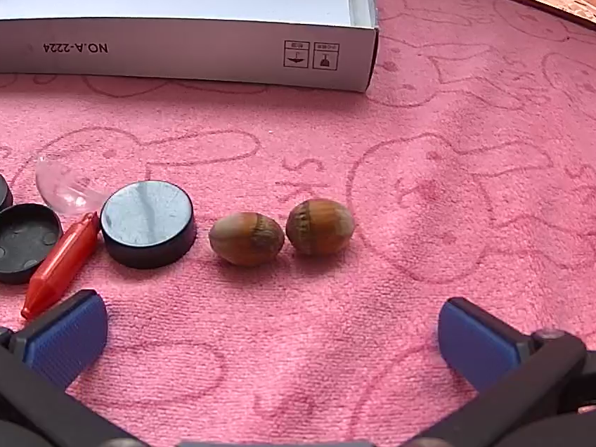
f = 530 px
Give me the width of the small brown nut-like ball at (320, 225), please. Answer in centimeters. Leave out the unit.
2
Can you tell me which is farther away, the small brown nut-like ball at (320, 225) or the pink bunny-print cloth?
pink bunny-print cloth
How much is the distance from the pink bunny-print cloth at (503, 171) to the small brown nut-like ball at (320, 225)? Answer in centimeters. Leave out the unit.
10
